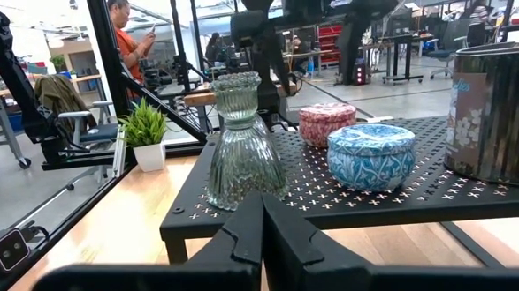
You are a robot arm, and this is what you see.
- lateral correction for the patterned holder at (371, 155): 8cm to the right
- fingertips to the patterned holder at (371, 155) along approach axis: 9cm
